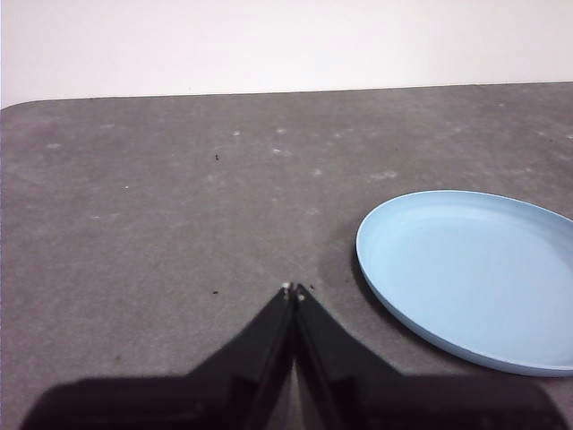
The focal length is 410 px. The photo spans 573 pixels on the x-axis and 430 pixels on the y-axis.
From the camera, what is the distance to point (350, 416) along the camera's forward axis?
0.06 metres

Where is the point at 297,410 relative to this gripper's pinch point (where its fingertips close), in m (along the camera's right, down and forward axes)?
(0.002, 0.083, 0.097)

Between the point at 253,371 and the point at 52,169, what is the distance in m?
0.49

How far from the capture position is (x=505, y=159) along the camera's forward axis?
0.52m

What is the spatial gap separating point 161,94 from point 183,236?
18.12 inches

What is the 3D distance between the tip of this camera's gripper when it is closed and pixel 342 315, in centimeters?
16.6

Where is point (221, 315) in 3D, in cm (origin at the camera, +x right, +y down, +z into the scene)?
(-5.1, 7.1, 28.7)

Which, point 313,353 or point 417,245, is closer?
point 313,353

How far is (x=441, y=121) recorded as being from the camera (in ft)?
2.09

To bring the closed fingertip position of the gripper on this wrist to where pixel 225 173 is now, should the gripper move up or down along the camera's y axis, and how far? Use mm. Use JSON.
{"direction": "up", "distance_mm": 77}

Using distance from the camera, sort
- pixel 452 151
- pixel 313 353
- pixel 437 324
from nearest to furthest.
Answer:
pixel 313 353
pixel 437 324
pixel 452 151

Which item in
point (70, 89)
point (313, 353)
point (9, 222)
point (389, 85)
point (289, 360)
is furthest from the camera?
point (389, 85)

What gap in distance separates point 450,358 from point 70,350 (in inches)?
9.50

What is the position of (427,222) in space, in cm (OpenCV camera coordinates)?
(12.5, 0.6, 38.0)

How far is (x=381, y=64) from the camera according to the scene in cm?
77.2

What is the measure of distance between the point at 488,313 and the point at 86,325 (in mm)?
278

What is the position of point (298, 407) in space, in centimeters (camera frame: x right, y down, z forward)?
(0.3, 10.9, 23.2)

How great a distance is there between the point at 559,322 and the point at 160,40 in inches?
26.88

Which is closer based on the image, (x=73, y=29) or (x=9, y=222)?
(x=9, y=222)

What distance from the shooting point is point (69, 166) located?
0.49 meters

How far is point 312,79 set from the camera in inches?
30.15

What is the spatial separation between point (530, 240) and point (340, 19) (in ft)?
1.73

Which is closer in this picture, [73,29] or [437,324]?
[437,324]

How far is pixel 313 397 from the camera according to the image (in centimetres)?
8.9

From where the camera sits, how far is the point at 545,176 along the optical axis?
18.96 inches

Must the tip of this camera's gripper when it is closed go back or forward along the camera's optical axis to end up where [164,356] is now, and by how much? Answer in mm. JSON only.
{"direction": "forward", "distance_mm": 124}

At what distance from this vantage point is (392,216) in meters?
0.37
